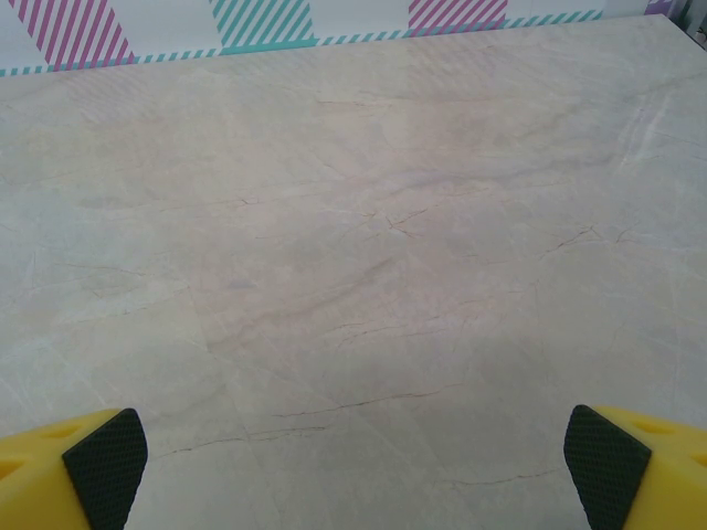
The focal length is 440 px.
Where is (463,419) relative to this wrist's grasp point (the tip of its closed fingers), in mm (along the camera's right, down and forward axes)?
(42, 22, 70)

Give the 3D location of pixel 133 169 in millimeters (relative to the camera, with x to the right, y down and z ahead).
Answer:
(-142, -64, 286)

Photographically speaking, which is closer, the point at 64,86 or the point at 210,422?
the point at 210,422

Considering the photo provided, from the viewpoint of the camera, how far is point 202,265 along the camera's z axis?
224 millimetres

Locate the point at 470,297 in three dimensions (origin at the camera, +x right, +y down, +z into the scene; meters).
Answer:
(0.055, 0.014, 0.196)

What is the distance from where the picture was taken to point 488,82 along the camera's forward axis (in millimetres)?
318

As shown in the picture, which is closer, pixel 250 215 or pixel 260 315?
pixel 260 315

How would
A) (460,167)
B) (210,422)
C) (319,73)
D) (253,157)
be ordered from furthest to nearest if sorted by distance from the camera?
(319,73) → (253,157) → (460,167) → (210,422)

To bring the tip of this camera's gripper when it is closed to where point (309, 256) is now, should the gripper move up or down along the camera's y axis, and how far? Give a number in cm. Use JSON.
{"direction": "up", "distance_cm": 4.0}

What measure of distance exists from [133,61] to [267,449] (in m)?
0.401

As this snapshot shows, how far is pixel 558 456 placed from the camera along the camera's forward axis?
151mm

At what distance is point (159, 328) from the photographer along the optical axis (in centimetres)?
20.1

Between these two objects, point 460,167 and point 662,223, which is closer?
point 662,223

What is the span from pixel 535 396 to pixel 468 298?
0.050 m

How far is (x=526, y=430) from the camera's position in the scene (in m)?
0.158

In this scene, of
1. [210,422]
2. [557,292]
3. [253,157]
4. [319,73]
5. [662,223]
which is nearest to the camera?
[210,422]

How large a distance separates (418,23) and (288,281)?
299mm

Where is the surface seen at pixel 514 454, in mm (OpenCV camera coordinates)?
(59, 67, 153)

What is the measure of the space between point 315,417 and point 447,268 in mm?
93

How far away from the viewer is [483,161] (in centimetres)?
26.0

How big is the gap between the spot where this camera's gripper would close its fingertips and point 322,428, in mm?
77

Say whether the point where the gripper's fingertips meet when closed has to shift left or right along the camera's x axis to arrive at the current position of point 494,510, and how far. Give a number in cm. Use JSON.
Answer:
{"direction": "right", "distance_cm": 4.7}

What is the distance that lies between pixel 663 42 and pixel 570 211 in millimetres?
221

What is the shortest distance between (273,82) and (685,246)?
29.5cm

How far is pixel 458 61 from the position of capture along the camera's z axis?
0.341 metres

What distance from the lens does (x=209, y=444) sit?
0.164m

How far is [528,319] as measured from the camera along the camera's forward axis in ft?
0.613
